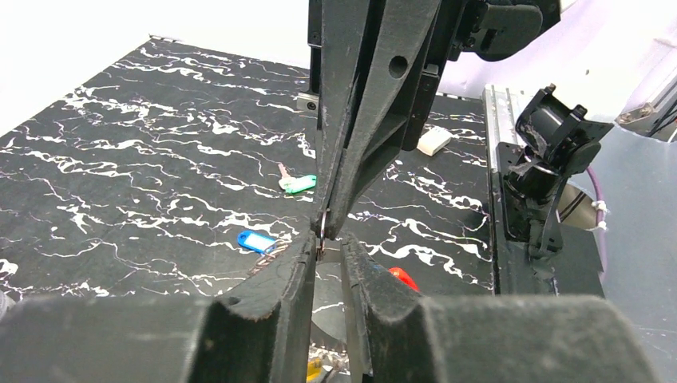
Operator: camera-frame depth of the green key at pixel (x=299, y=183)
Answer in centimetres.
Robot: 47.1 centimetres
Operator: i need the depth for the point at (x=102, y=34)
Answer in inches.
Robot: 25.0 inches
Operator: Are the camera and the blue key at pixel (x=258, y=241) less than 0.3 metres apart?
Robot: no
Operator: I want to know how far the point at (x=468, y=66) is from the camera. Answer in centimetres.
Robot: 67.6 centimetres
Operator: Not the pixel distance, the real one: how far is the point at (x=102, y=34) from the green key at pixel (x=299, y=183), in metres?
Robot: 0.505 metres
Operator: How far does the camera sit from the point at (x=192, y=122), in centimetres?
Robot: 55.2 centimetres
